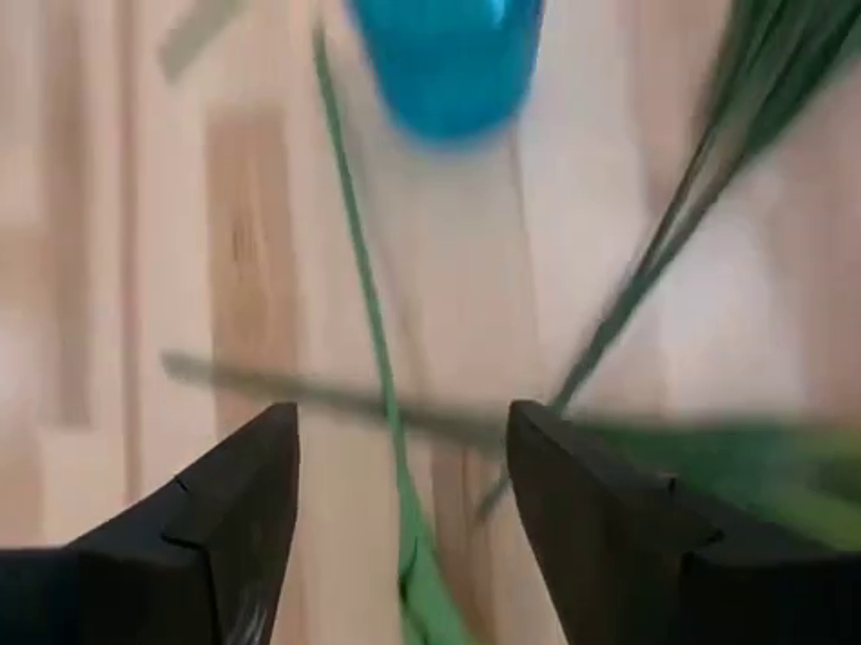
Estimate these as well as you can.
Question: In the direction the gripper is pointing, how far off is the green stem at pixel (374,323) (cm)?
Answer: 12.2 centimeters.

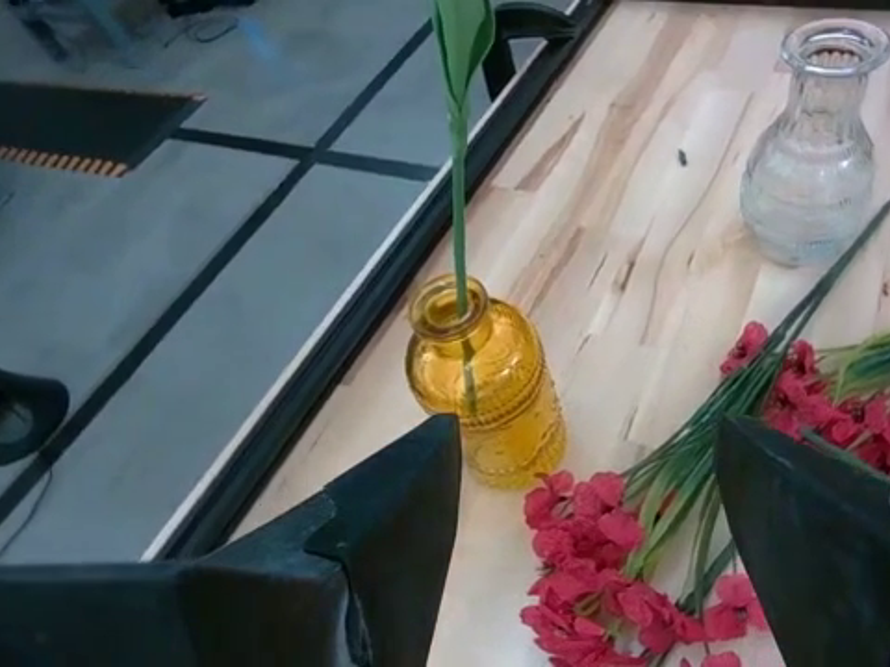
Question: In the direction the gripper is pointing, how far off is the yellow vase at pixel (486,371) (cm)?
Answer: 14.6 centimeters.

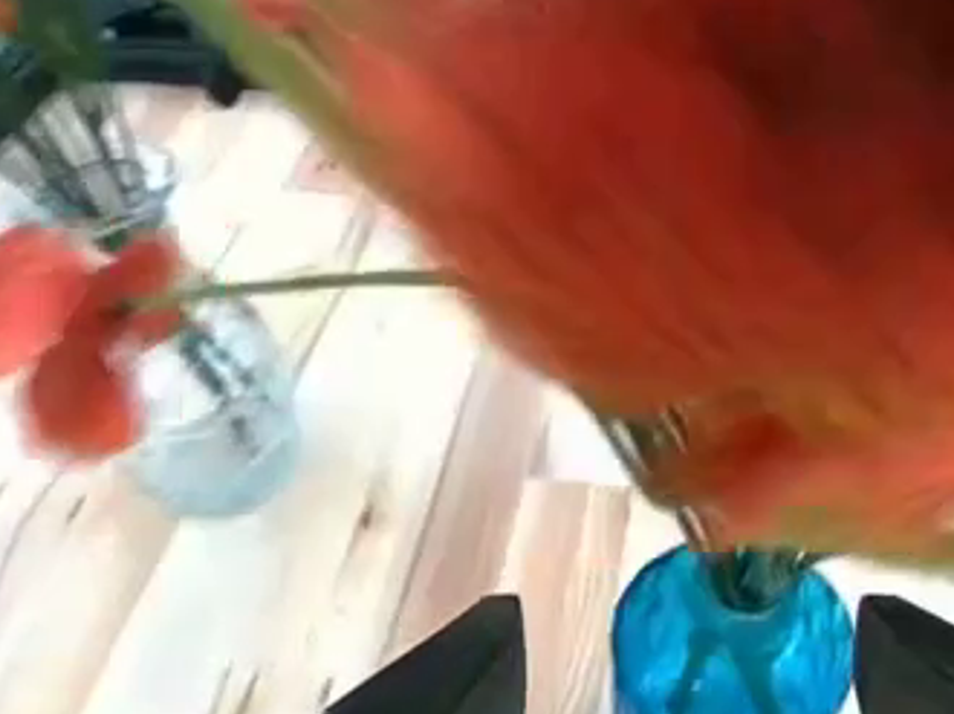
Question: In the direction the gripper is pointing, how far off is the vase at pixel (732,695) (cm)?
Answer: 10.2 centimeters.

